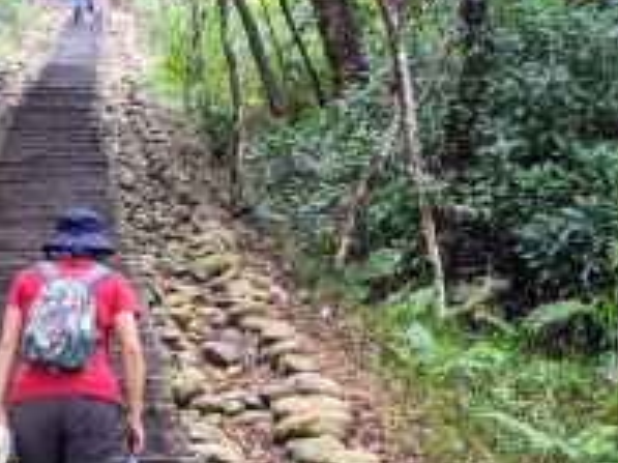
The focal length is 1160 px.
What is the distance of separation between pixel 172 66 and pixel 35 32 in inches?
561

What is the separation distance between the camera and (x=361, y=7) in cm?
1343

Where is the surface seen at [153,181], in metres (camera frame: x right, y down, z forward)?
(-1.75, -0.56, 12.99)

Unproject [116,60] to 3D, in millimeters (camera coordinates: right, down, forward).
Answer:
(-4574, -4071, 27339)

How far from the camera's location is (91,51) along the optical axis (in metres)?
28.3

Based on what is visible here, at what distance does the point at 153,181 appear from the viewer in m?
13.0

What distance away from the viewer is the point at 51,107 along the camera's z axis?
17.5m

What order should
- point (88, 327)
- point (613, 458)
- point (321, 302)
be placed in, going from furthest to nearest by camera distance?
point (321, 302)
point (613, 458)
point (88, 327)

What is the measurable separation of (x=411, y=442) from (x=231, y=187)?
5735 millimetres

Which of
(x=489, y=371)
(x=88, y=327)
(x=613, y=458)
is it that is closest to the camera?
(x=88, y=327)

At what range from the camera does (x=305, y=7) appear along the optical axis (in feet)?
51.5

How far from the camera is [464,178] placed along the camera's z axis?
31.3 feet

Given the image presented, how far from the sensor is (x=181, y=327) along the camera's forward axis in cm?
854

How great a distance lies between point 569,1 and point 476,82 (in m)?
1.55

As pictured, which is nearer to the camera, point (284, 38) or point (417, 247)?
point (417, 247)

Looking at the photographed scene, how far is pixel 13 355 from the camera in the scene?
479cm

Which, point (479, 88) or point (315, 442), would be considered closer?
point (315, 442)

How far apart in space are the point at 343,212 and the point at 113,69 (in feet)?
52.8

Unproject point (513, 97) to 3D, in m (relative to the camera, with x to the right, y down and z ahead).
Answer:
(1.56, -1.04, 9.50)

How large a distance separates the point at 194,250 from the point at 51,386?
230 inches

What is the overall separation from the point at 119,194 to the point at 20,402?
7.31 meters

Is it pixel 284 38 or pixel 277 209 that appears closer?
pixel 277 209

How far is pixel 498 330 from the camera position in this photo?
28.2 feet
